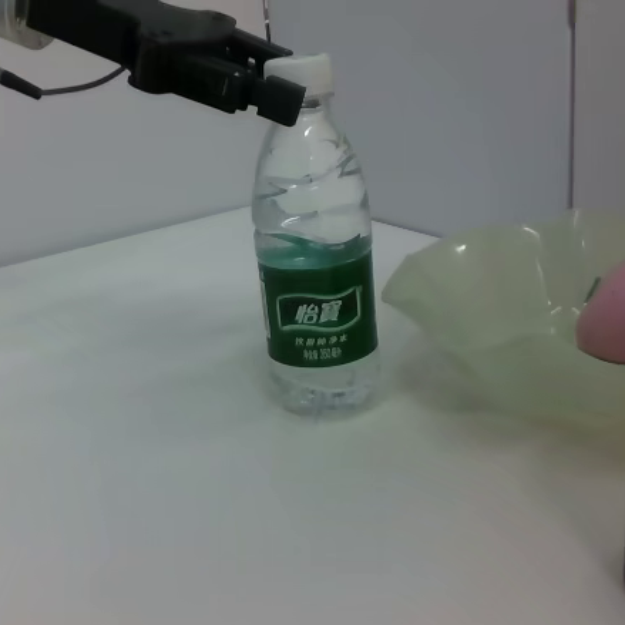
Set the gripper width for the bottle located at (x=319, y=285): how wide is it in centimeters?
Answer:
In reality, the bottle located at (x=319, y=285) is 5.8 centimeters wide.
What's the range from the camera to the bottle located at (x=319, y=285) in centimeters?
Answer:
The camera is separated from the bottle located at (x=319, y=285) by 41.5 centimeters.
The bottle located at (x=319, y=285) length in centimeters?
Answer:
The true length of the bottle located at (x=319, y=285), not its pixel size, is 17.4 centimeters.
